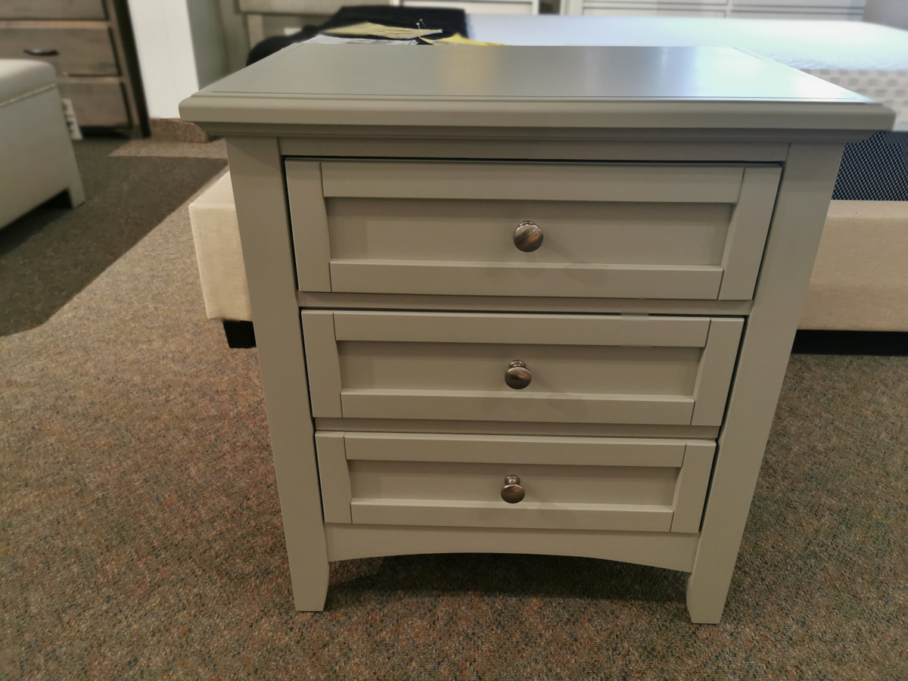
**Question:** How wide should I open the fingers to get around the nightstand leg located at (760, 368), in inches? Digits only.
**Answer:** 1.9

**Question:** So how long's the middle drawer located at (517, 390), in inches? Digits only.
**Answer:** 18.3

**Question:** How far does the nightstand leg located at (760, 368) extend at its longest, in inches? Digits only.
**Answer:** 20.9

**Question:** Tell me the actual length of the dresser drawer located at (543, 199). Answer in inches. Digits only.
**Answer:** 19.1

